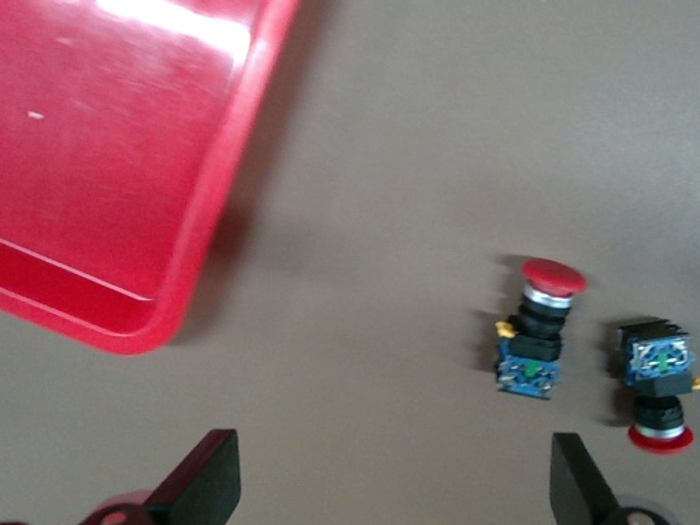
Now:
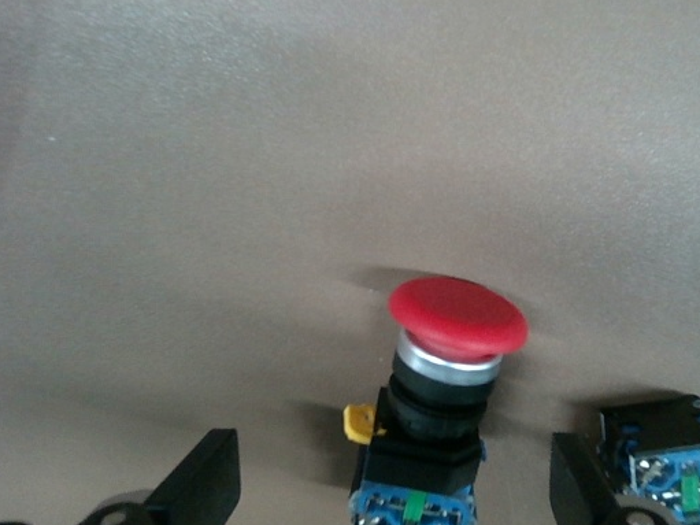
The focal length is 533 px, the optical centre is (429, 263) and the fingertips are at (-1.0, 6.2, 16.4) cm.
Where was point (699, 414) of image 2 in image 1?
[668, 327]
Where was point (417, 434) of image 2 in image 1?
[533, 332]
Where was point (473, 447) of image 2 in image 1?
[559, 341]
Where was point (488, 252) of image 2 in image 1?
[564, 248]
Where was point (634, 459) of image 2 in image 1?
[636, 345]
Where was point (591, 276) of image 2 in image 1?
[614, 258]
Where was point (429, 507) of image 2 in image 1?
[538, 370]
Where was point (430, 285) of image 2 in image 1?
[538, 263]
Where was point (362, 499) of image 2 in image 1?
[505, 366]
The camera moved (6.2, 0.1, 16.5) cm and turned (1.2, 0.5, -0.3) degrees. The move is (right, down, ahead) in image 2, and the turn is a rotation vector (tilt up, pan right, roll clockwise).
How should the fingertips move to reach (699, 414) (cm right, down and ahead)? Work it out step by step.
In image 1: (668, 327)
Lens distortion: small
With the camera's turn undone = (668, 327) rotated by (-1.2, -0.5, 0.3) degrees = (663, 339)
Disparity in y = 339 − 414 = -75 px
Pixels from centre = 339 − 263 = 76 px
Depth = (focal length × move down − pixels from centre × move ahead) / disparity = (533 × 0.1 − 76 × 16.5) / (-75) = (53.3 − 1254) / (-75) = -1200.7 / (-75) = 16.0 cm
Right of the camera = (x − centre x) × depth / focal length = (699 − 429) × 16.0 / 533 = 8.1 cm
Down from the camera = (y − centre y) × depth / focal length = (414 − 263) × 16.0 / 533 = 4.5 cm
Offset = (right, down, depth) − fingertips = (8.1, 4.5, 16.0) − (-1.0, 6.2, 16.4) = (9.1, -1.7, -0.4) cm
Between the fingers? no
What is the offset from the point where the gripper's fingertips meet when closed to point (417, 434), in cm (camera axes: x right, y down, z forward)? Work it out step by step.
In image 1: (533, 332)
Lens distortion: small
With the camera's turn undone = (533, 332) rotated by (-1.2, -0.5, 0.3) degrees = (528, 344)
Disparity in x = 528 − 417 = 111 px
Pixels from centre = 528 − 429 = 99 px
Depth = (focal length × move right − pixels from centre × move ahead) / disparity = (533 × 6.2 − 99 × 16.5) / 111 = (3304.6 − 1633.5) / 111 = 1671.1 / 111 = 15.1 cm
Right of the camera = (x − centre x) × depth / focal length = (417 − 429) × 15.1 / 533 = -0.3 cm
Down from the camera = (y − centre y) × depth / focal length = (434 − 263) × 15.1 / 533 = 4.8 cm
Offset = (right, down, depth) − fingertips = (-0.3, 4.8, 15.1) − (-1.0, 6.2, 16.4) = (0.7, -1.4, -1.3) cm
Between the fingers? maybe
